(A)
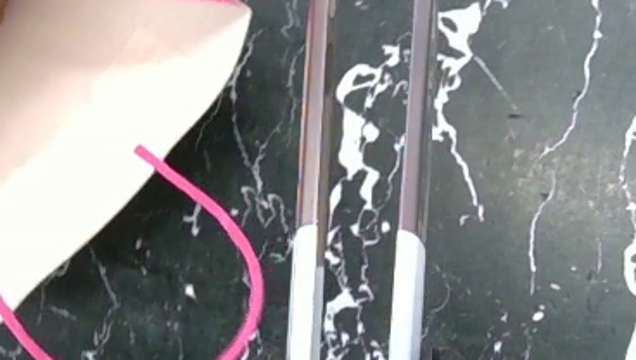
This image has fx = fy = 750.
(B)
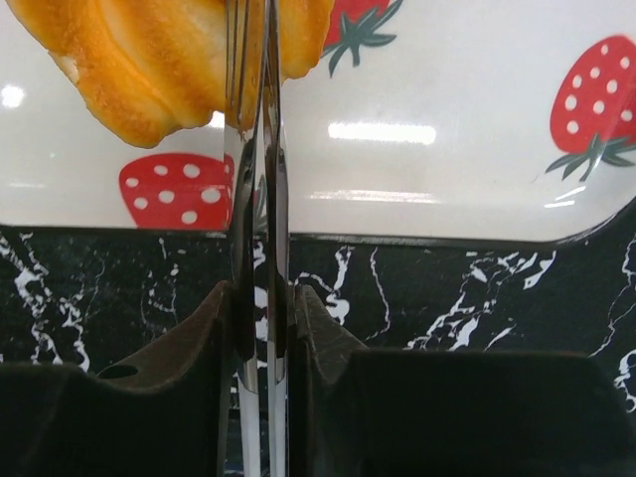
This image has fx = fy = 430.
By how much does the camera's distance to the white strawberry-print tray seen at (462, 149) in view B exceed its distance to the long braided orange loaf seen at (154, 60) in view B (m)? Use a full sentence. Relative to the long braided orange loaf seen at (154, 60) in view B, the white strawberry-print tray seen at (462, 149) in view B is further back by 0.10 m.
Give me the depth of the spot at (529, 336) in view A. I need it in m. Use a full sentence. The spot at (529, 336) in view A lies at roughly 0.31 m from the camera.
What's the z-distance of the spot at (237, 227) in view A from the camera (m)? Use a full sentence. The camera is separated from the spot at (237, 227) in view A by 0.35 m.
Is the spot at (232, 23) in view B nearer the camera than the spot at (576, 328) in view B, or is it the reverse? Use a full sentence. Of the two, the spot at (232, 23) in view B and the spot at (576, 328) in view B, the one nearest the camera is the spot at (232, 23) in view B.
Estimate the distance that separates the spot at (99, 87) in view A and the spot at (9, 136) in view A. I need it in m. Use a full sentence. Measured point to point, the spot at (99, 87) in view A and the spot at (9, 136) in view A are 0.04 m apart.
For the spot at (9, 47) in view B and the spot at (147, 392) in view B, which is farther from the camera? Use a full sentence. Measured from the camera, the farther of the spot at (9, 47) in view B and the spot at (147, 392) in view B is the spot at (9, 47) in view B.
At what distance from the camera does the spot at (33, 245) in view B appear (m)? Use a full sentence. Measured from the camera, the spot at (33, 245) in view B is 0.23 m away.
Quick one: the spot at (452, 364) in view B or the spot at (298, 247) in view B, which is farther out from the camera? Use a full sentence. Checking the spot at (298, 247) in view B against the spot at (452, 364) in view B, the farther from the camera turns out to be the spot at (298, 247) in view B.
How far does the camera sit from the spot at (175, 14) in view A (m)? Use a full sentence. The scene depth at the spot at (175, 14) in view A is 0.30 m.
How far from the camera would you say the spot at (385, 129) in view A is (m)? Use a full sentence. The z-distance from the camera to the spot at (385, 129) in view A is 0.34 m.
